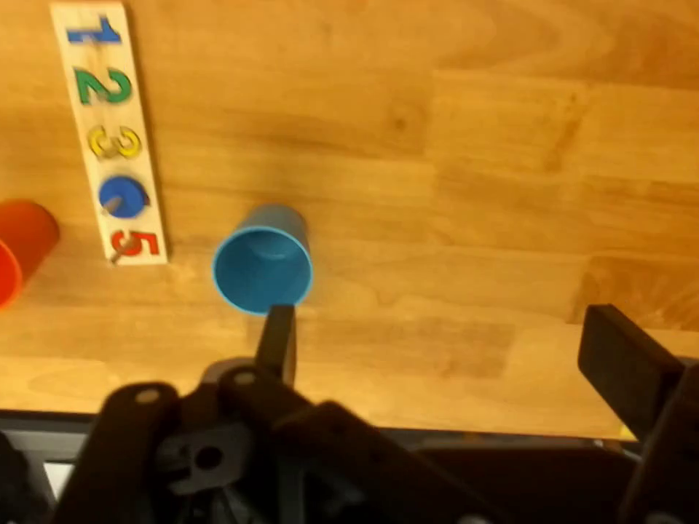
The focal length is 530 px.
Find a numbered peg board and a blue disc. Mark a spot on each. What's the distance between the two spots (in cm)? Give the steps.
Numbered peg board: at (108, 116), depth ≈ 42.5 cm
Blue disc: at (122, 196), depth ≈ 44.4 cm
Difference in the image plane ≈ 6.1 cm
Depth difference = 44.4 − 42.5 = 1.9 cm
Total distance = √(difference in the image plane² + depth difference²) = √(6.1² + 1.9²) = 6.4 cm
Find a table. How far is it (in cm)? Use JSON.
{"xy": [461, 233], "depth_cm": 48.0}
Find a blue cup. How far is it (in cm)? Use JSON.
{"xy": [261, 269], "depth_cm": 46.1}
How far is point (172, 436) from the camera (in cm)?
10.3
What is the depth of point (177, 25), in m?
0.404
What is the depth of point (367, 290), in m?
0.506
